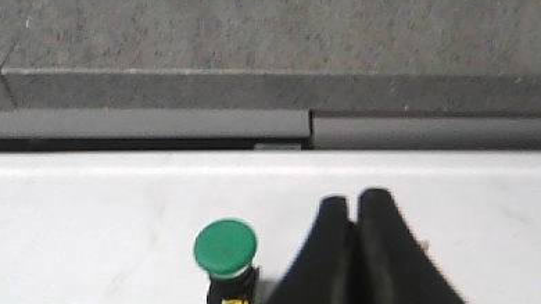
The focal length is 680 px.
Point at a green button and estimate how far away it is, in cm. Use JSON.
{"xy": [225, 246], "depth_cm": 41.8}
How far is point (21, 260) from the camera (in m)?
0.501
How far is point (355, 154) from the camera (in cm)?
57.4
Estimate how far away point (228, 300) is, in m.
0.433
